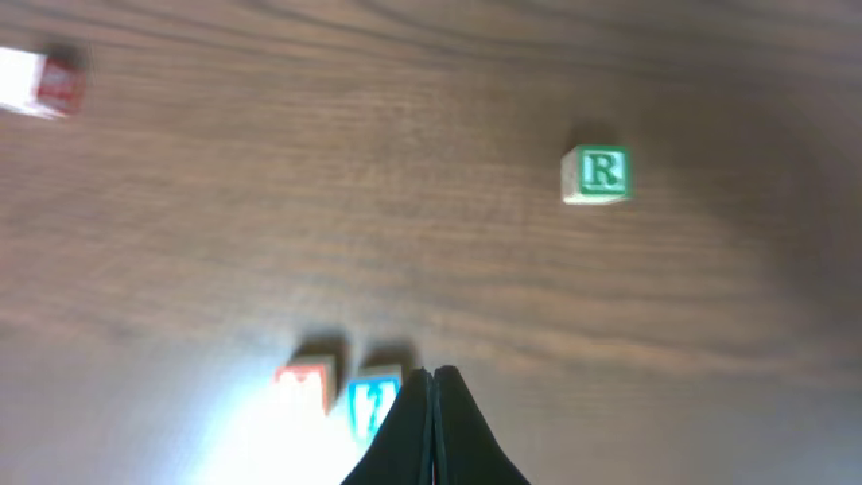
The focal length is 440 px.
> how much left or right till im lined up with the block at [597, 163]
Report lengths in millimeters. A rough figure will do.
right: 96
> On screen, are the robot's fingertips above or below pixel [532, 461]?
above
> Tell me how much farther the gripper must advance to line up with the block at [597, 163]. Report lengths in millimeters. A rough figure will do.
173
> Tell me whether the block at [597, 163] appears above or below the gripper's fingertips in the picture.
above
